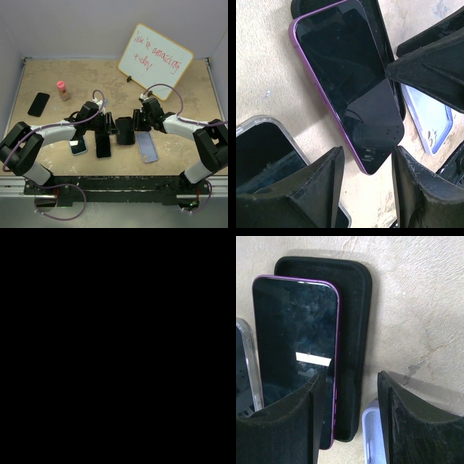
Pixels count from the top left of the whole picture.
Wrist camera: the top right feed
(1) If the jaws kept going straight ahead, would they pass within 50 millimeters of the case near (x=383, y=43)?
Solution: Yes.
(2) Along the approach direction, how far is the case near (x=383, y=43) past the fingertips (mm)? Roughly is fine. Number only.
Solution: 100
